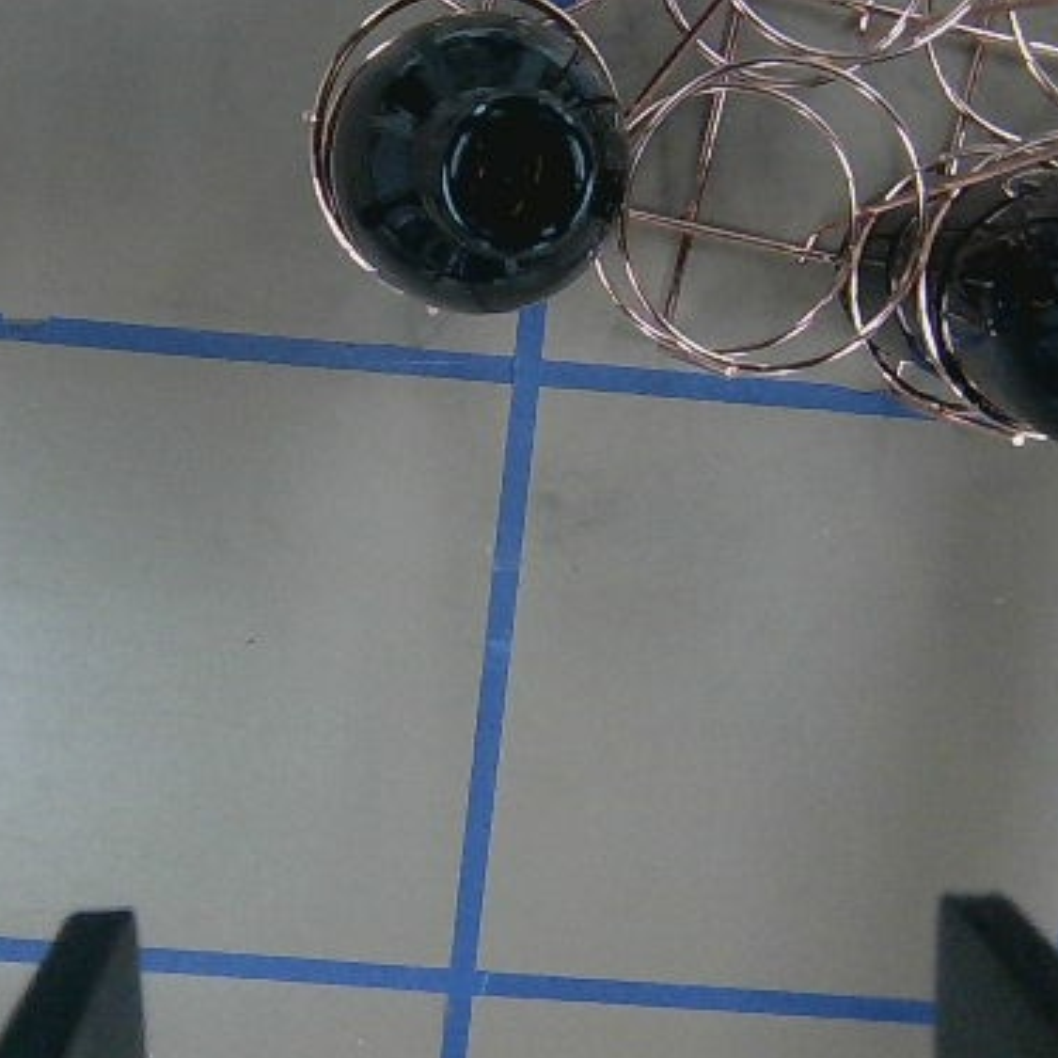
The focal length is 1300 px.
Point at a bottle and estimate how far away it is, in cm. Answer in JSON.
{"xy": [478, 139], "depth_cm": 21.0}
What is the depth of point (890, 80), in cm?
46.1
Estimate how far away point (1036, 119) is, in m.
0.47
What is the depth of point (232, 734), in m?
0.49
